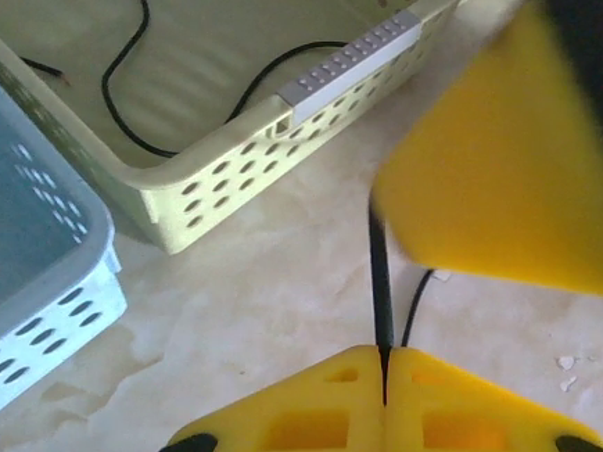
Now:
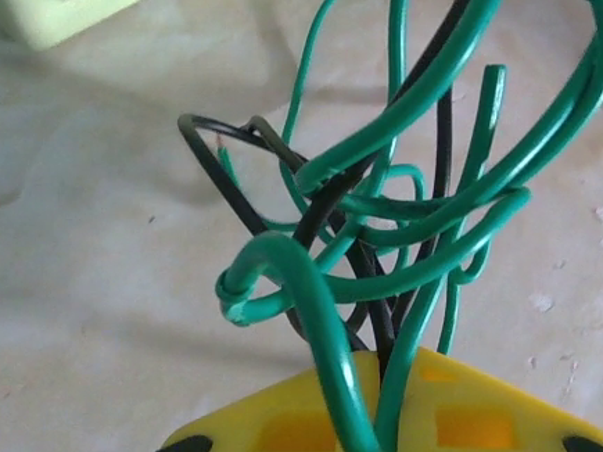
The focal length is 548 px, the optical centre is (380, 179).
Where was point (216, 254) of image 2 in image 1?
hidden
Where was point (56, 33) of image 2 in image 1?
[184, 244]
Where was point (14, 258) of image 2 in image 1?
[161, 400]
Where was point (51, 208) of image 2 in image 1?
[182, 365]
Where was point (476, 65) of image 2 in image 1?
hidden
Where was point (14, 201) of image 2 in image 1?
[160, 361]
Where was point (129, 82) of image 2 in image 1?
[228, 271]
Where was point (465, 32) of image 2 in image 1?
moved
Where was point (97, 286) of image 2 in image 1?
hidden
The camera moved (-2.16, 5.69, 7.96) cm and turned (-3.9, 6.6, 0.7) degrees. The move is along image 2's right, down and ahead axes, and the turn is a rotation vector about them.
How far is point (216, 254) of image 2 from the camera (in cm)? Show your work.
Match in image 1: hidden, so can't triangulate
Estimated depth ≈ 15.1 cm
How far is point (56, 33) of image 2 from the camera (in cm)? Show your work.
Match in image 1: (184, 244)
Lens distortion: small
Corrected for the turn = (184, 244) rotated by (3.9, -6.6, -0.7) degrees = (111, 212)
Parallax in y = 212 - 33 = 179 px
Pixels from centre = 212 - 179 = 33 px
Depth = (focal length × move down - pixels from centre × move ahead) / parallax = (548 × 5.69 - 33 × 7.96) / 179 = (3118.12 - 262.68) / 179 = 2855.44 / 179 = 16.0 cm
